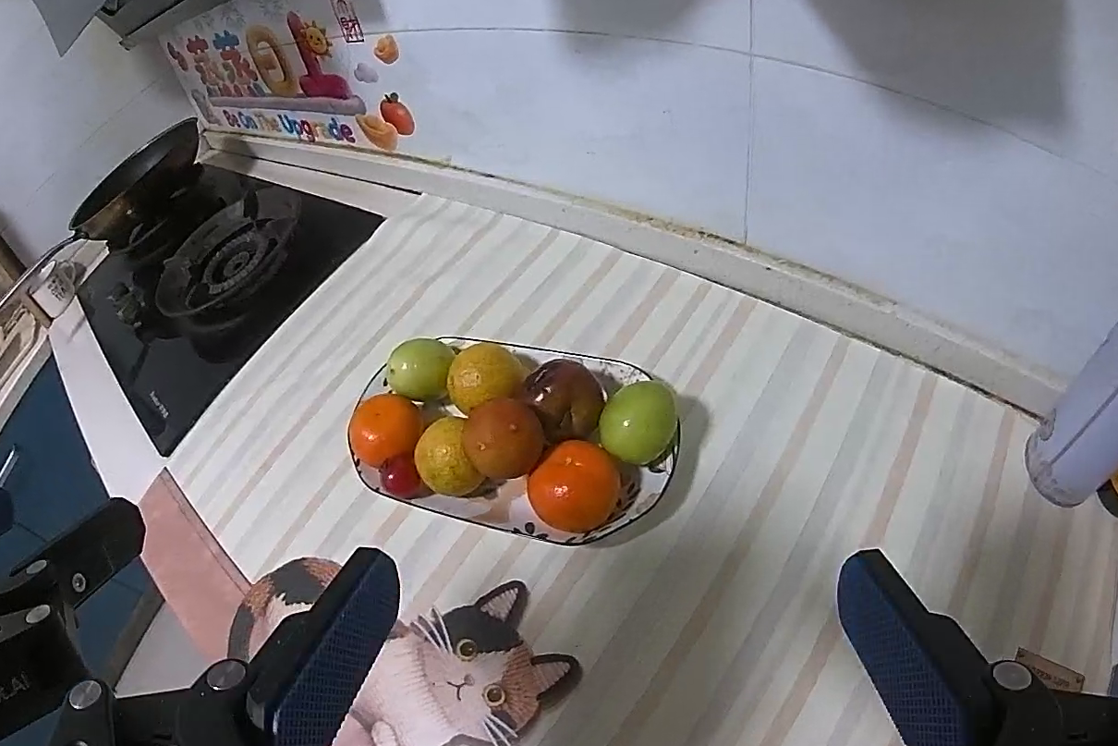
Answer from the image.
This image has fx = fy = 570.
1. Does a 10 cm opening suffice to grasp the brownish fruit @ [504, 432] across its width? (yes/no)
Yes.
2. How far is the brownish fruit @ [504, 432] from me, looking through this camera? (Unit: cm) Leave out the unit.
36.4
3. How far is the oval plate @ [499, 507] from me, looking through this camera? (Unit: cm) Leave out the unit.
41.9
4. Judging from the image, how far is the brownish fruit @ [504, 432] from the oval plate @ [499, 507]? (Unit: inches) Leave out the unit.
3.3
